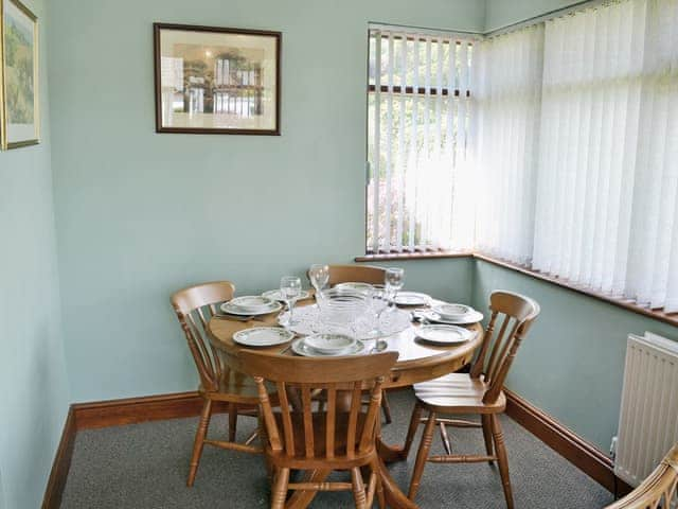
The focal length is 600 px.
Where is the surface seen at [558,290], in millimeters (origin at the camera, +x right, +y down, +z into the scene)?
(1143, 185, 3143)

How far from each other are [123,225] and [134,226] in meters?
0.05

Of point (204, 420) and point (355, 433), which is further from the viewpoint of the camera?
point (204, 420)

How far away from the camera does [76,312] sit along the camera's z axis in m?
3.29

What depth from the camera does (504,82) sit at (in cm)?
356

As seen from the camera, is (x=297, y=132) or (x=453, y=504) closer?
(x=453, y=504)

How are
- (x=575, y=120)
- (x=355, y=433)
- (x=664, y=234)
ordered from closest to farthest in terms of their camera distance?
(x=355, y=433) → (x=664, y=234) → (x=575, y=120)

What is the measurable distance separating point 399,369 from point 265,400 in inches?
19.0

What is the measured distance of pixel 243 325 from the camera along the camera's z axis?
2586mm

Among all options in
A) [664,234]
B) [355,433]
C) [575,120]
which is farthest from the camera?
[575,120]

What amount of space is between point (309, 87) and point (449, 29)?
0.96 m

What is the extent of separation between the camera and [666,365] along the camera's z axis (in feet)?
7.69

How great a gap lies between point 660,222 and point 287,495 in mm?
1995

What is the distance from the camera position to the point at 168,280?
3.41m

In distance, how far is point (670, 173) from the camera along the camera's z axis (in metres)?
2.50

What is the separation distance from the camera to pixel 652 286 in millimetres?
2605

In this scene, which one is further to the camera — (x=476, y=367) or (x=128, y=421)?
(x=128, y=421)

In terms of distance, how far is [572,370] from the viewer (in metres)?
3.06

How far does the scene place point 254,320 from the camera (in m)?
2.65

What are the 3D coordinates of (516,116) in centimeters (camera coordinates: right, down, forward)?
(102, -80, 348)

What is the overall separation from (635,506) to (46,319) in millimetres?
2495

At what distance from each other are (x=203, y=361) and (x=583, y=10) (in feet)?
8.05

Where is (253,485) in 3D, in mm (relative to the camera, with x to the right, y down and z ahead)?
(-396, 1070, 2807)
